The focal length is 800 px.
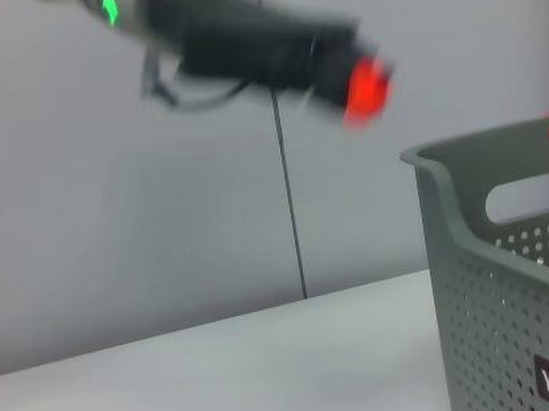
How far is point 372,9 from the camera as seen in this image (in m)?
0.825

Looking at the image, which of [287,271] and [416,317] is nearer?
[416,317]

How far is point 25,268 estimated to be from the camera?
80.1 cm

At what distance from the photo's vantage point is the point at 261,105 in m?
0.820

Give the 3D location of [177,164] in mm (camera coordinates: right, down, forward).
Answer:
(-98, -42, 814)

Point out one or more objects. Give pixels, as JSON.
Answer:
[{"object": "block", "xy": [367, 89]}]

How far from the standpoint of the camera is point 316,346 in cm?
71.5

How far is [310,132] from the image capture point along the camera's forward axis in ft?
2.752

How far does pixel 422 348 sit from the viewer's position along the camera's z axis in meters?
0.679

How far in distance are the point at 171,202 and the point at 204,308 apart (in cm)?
12.2

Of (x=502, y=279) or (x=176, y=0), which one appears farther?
(x=176, y=0)

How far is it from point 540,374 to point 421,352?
11.63 inches

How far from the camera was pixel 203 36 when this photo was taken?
1.599 feet

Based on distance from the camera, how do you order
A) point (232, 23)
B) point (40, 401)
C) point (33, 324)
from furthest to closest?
point (33, 324) > point (40, 401) > point (232, 23)

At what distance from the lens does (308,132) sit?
83.8 centimetres

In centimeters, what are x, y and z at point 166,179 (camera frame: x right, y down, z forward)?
(-11.0, -2.7, 81.4)

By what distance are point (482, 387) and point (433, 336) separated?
255 millimetres

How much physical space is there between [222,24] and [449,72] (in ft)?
1.422
